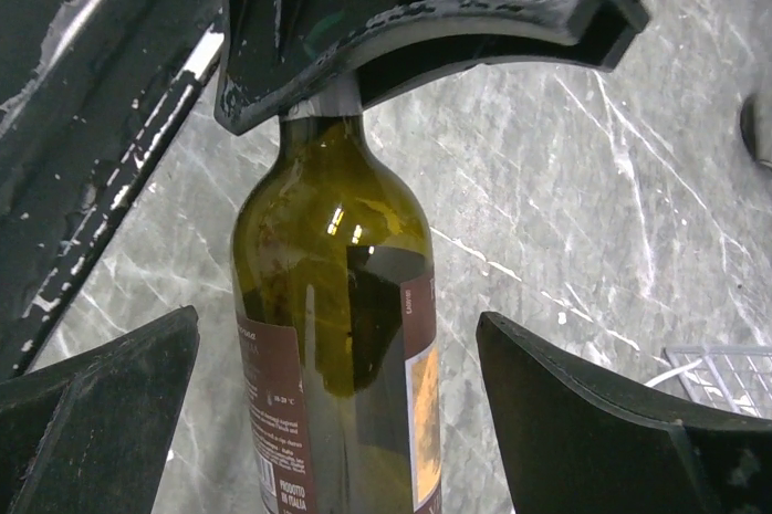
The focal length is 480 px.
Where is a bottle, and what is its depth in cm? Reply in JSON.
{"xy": [332, 238], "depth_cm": 14.9}
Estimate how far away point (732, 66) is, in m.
0.374
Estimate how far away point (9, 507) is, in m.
0.071
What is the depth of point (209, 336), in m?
0.247
